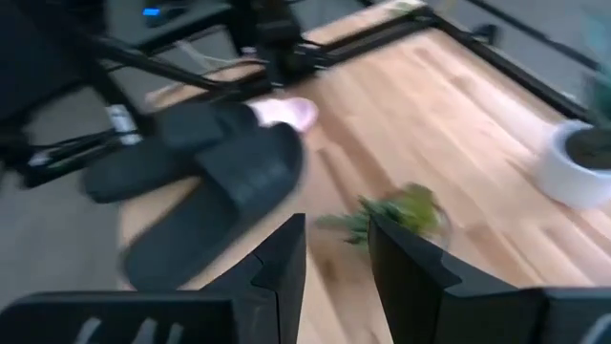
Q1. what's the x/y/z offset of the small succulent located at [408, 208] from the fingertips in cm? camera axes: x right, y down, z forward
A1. (11.4, 2.8, 29.0)

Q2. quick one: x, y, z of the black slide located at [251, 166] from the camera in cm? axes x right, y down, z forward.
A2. (-6.6, -0.6, 34.2)

